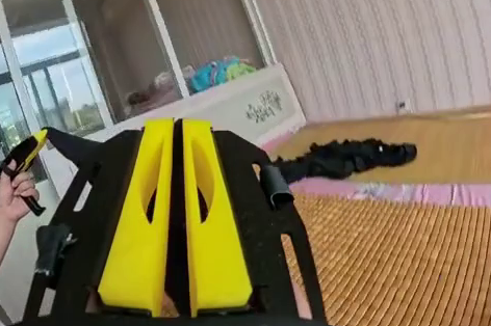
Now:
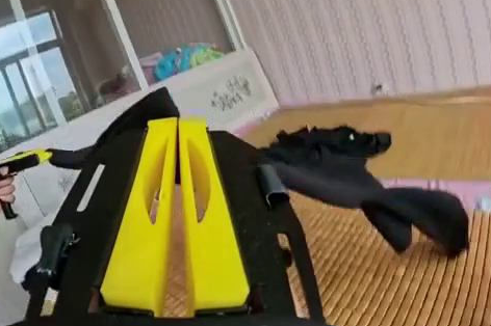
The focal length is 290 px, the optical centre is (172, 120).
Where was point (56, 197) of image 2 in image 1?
hidden
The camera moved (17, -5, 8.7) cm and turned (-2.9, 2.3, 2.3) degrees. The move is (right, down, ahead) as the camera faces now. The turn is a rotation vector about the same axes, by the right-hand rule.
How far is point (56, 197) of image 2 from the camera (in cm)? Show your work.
Same point in image 1: hidden, so can't triangulate
Depth ≈ 140.6 cm
